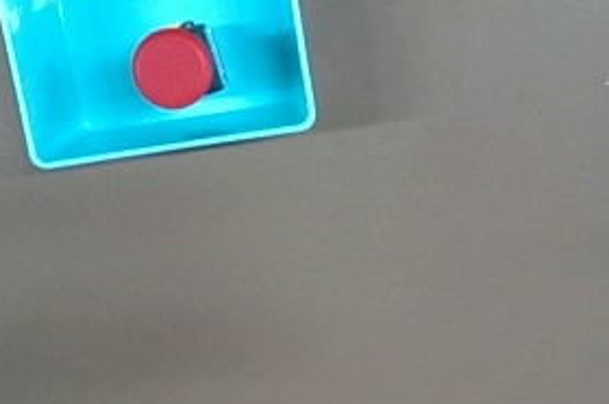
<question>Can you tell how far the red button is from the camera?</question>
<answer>It's about 0.401 m away.</answer>
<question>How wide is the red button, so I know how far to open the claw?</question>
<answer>It's about 0.038 m across.</answer>
